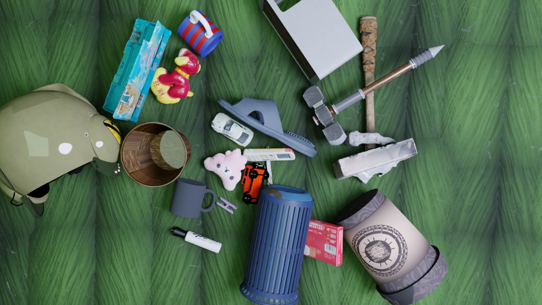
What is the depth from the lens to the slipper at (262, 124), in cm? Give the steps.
Opposite edges: (217, 99), (316, 153)
Real span parallel to the image plane: about 26.1 cm
Span in the image = sqrt((316 - 217)^2 + (153 - 99)^2) = 113 px
Focal length: about 390 px
Depth = focal length * real span / span in the image = 390 * 26.1 / 113 = 90.1 cm
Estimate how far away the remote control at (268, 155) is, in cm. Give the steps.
Opposite edges: (242, 154), (294, 153)
Real span parallel to the image plane: about 12.3 cm
Span in the image = sqrt((294 - 242)^2 + (154 - 153)^2) = 52 px
Depth = focal length * real span / span in the image = 390 * 12.3 / 52 = 92.2 cm
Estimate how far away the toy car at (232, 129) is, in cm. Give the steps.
Opposite edges: (213, 118), (251, 140)
Real span parallel to the image plane: about 10.5 cm
Span in the image = sqrt((251 - 213)^2 + (140 - 118)^2) = 44 px
Depth = focal length * real span / span in the image = 390 * 10.5 / 44 = 93.1 cm
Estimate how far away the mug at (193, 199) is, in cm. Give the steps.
Opposite edges: (173, 193), (215, 203)
Real span parallel to the image plane: about 10.3 cm
Span in the image = sqrt((215 - 173)^2 + (203 - 193)^2) = 43 px
Depth = focal length * real span / span in the image = 390 * 10.3 / 43 = 93.4 cm
